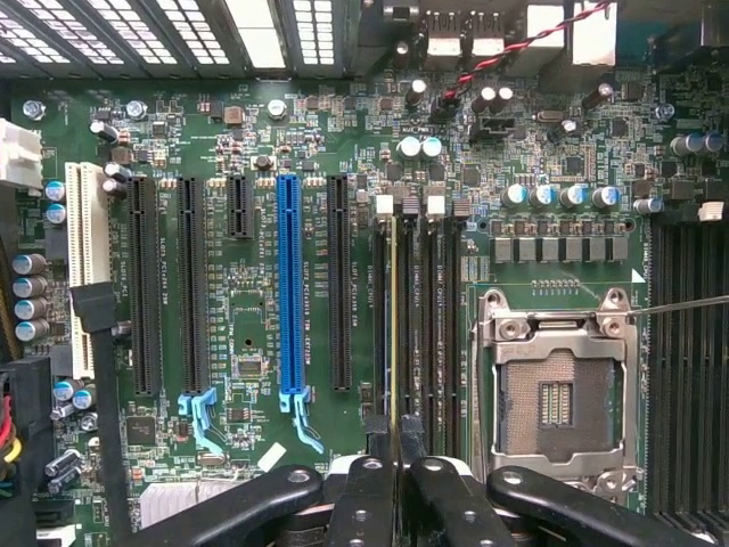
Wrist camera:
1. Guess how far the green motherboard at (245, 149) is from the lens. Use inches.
7.5
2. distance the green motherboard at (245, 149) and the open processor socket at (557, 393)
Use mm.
174
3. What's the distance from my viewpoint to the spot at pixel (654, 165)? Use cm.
19.9
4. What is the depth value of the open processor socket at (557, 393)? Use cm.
19.9
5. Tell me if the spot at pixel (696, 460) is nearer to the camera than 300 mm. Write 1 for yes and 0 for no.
1
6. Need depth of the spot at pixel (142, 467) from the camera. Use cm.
19.4
